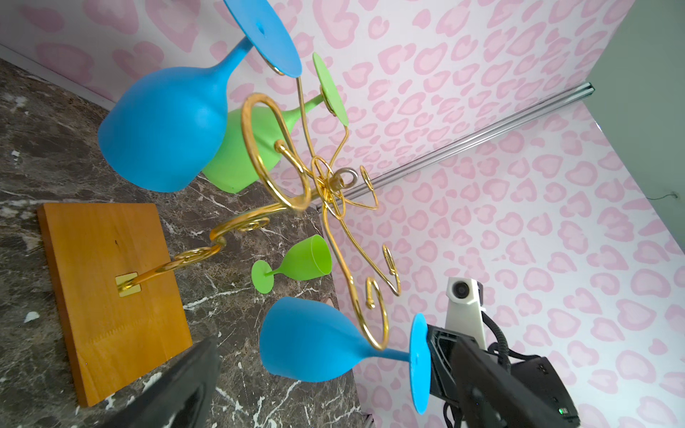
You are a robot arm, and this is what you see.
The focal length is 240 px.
Q: At what distance from the camera does pixel (584, 115) appear, in cm?
A: 72.8 cm
Q: Looking at this photo, is pixel (231, 355) farther from the camera than pixel (613, 393)?
A: No
Q: What's the distance to pixel (316, 298) from the camera position, in cm?
A: 74.8 cm
